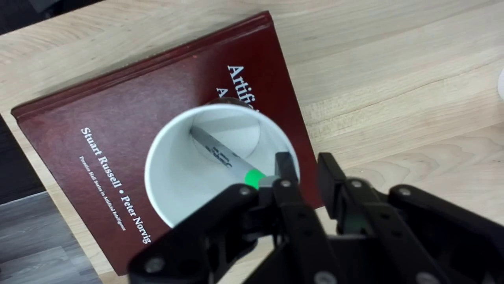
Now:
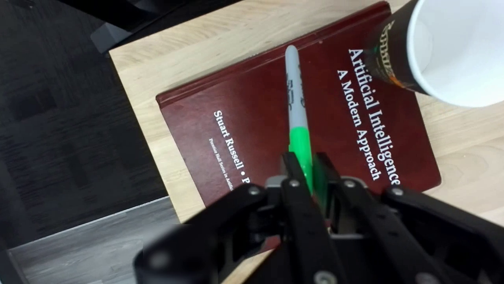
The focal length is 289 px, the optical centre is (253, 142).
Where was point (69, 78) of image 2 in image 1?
hidden
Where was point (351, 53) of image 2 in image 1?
[230, 69]
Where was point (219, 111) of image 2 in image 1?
[87, 128]
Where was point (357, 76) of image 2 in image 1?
[239, 95]
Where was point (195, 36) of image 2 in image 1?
[63, 36]
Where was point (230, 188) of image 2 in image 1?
[109, 206]
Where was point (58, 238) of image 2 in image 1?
[10, 208]
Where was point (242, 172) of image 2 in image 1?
[121, 191]
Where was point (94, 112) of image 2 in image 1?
hidden
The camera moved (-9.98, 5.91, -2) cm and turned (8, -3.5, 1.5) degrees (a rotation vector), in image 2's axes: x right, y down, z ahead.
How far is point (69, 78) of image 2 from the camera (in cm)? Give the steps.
In image 1: hidden, so can't triangulate
Depth by eye ≈ 115.5 cm
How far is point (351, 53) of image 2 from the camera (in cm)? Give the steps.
In image 1: (230, 69)
Lens distortion: small
With the camera's turn undone = (230, 69) rotated by (-8, 3.5, -1.5) degrees = (247, 111)
Shift in x = 247 - 351 = -104 px
Pixels from centre = 247 - 253 = -6 px
Depth = (focal length × move right - pixels from centre × move ahead) / shift = (289 × (-9.98) - (-6) × (-2)) / (-104) = (-2884.22 - 12) / (-104) = -2896.22 / (-104) = 27.8 cm
